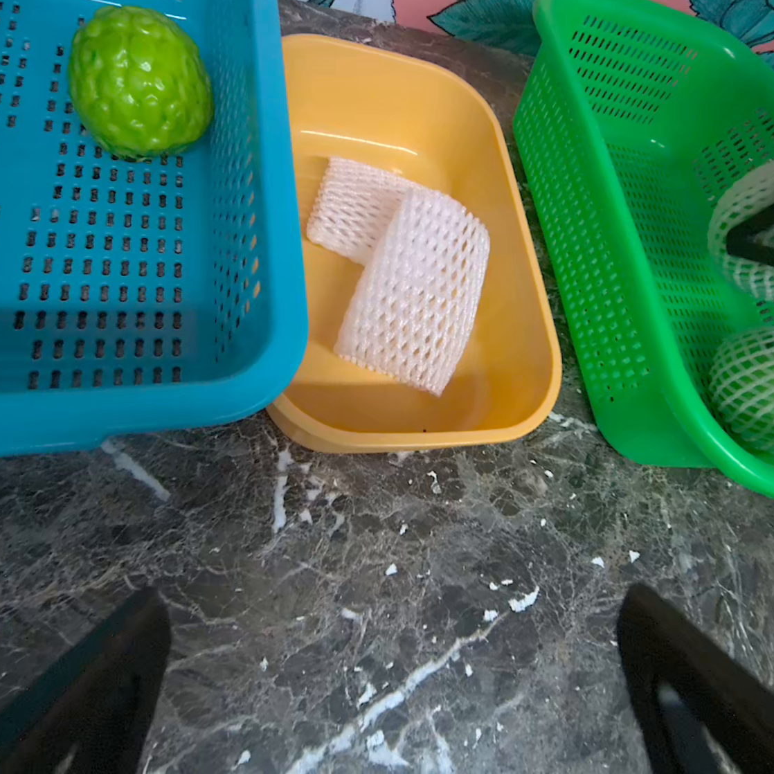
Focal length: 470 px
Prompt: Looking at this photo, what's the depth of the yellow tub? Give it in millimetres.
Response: 332 millimeters

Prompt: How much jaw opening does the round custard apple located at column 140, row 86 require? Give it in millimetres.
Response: 70 millimeters

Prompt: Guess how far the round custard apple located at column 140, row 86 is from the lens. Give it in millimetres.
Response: 239 millimeters

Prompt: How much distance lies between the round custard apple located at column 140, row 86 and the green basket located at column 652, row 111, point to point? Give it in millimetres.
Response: 458 millimeters

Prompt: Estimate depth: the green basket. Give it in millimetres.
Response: 462 millimeters

